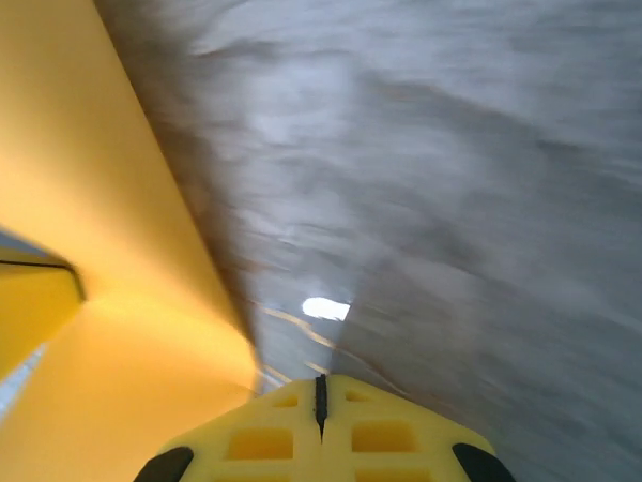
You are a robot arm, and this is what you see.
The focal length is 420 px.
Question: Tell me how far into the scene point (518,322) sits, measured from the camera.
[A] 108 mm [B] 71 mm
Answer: B

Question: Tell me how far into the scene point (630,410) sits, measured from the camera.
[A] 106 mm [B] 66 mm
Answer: B

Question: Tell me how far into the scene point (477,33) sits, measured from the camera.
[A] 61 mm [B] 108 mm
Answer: A

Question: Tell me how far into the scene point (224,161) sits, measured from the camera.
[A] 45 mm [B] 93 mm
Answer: B

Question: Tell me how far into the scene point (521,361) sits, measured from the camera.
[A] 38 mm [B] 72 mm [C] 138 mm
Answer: B

